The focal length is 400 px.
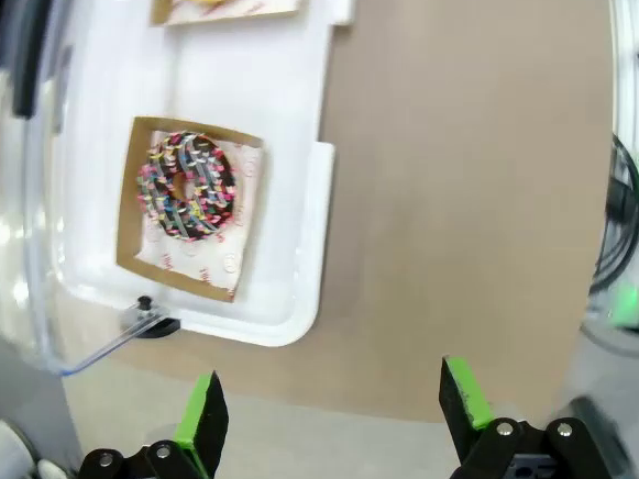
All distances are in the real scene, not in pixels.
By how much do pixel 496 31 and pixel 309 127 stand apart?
0.185m

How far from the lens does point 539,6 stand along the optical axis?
273mm

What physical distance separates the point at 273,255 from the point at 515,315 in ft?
0.740

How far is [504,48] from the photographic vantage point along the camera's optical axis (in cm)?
28.8

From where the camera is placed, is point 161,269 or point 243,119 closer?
point 243,119

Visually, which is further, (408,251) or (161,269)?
(161,269)

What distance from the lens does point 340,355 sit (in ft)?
1.188

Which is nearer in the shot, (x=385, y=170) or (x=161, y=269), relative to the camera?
(x=385, y=170)

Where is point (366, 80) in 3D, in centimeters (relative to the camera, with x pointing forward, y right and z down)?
(31.5, 3.9, -13.3)

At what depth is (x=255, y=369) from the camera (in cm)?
38.4

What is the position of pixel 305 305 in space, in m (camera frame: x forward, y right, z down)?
(0.333, -0.012, 0.056)

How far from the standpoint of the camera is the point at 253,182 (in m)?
0.334

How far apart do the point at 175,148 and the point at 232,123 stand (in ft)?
0.185

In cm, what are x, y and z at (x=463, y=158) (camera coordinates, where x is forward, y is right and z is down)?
(31.2, 11.9, -6.8)

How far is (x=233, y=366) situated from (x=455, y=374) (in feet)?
1.020

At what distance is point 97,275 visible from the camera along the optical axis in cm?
39.3

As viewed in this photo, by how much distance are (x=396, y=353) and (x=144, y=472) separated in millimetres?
296

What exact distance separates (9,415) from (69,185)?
2.300 meters

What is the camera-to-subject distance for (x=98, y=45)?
13.70 inches

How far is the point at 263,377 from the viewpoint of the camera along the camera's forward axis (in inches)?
15.09

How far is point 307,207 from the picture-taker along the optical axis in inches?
12.53
